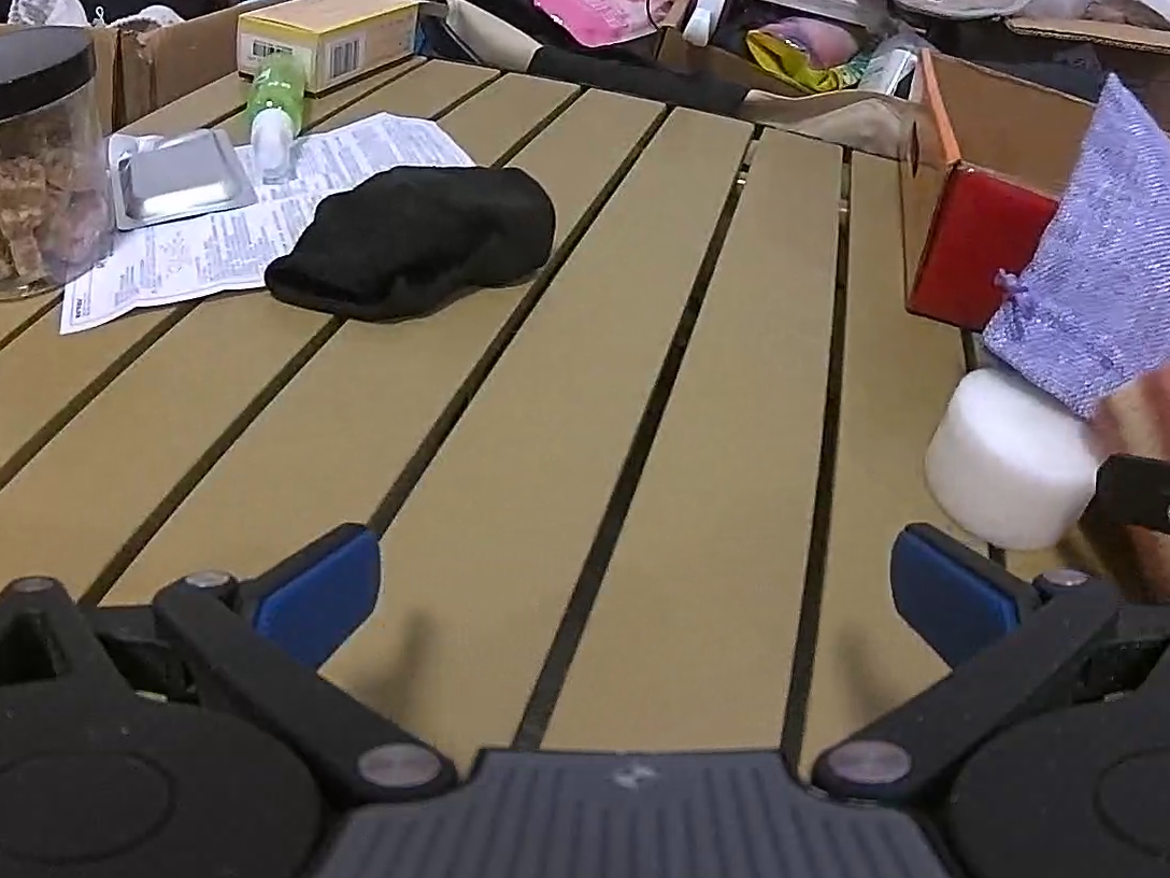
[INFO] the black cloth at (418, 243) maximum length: 12 cm
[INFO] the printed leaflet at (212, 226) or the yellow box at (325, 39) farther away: the yellow box
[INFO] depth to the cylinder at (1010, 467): 22 cm
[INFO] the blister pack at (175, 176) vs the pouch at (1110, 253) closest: the pouch
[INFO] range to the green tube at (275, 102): 39 cm
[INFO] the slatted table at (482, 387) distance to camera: 27 cm
